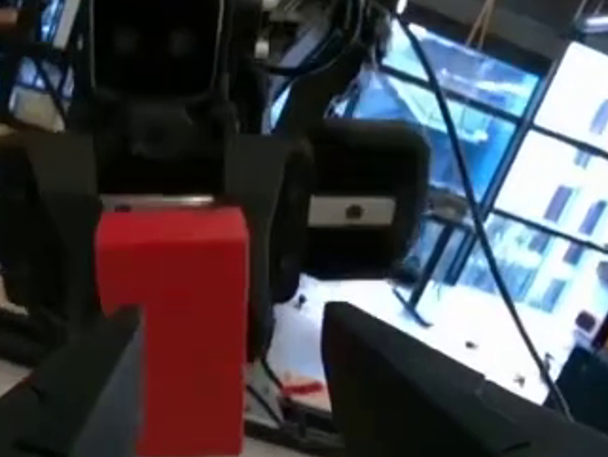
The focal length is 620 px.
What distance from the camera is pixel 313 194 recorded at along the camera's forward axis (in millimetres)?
205

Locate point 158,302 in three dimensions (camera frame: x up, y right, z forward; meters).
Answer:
(-0.015, -0.030, 0.121)

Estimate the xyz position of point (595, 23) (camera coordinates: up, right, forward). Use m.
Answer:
(1.358, 1.894, 4.484)

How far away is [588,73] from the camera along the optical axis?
15.171 feet

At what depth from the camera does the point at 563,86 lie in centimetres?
461.3

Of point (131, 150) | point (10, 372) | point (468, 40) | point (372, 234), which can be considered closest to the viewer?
point (131, 150)

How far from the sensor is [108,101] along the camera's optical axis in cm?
20.4

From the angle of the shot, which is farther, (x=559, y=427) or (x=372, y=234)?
(x=372, y=234)

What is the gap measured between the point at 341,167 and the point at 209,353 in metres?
0.11

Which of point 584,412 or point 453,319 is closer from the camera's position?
point 584,412

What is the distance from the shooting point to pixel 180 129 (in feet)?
0.69

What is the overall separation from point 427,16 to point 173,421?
4485 millimetres

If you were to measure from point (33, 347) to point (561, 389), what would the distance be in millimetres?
3377

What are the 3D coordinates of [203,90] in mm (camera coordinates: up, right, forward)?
(49, -36, 216)

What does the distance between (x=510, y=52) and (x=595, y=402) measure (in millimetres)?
2370

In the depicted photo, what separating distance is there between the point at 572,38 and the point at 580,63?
176 millimetres

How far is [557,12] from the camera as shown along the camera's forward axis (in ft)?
14.73

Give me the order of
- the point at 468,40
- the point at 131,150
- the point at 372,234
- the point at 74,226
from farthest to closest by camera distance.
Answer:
the point at 468,40 → the point at 372,234 → the point at 131,150 → the point at 74,226

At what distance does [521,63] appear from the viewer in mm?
4519

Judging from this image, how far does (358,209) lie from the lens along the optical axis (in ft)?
0.75

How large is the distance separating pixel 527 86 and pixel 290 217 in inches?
185.94

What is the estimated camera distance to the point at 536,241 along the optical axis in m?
4.84

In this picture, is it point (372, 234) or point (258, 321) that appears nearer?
point (258, 321)
